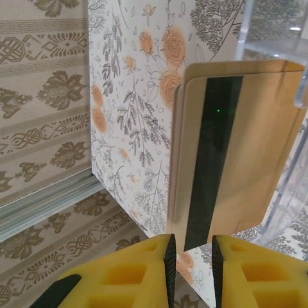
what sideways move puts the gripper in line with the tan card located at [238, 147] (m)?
right by 0.017 meters
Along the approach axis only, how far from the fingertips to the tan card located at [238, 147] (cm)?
about 1.6 centimeters
